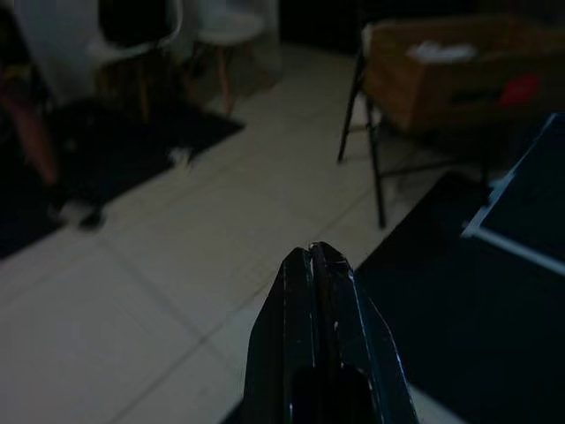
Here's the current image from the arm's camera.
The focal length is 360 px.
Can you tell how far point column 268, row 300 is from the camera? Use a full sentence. The camera sees point column 268, row 300 at a depth of 3.4 inches.
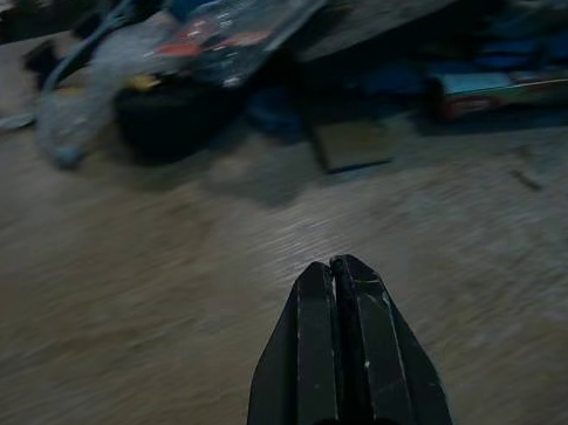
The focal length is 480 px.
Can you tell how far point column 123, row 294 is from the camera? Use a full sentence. The camera sees point column 123, row 294 at a depth of 9.3 inches.
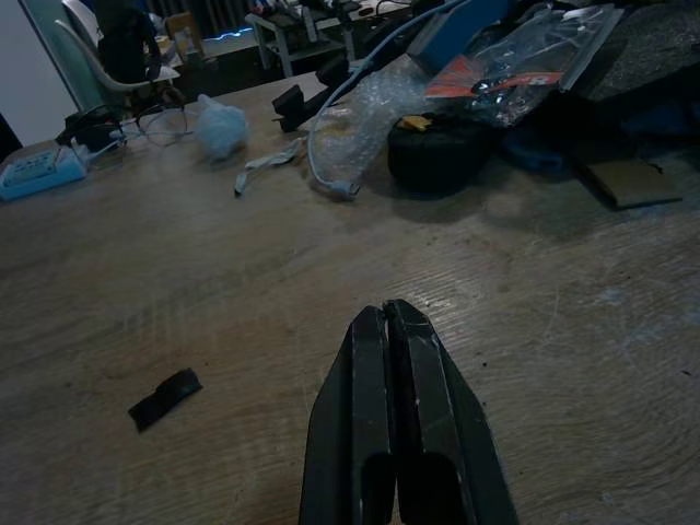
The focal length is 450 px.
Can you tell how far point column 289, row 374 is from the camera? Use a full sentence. The camera sees point column 289, row 374 at a depth of 8.8 inches.
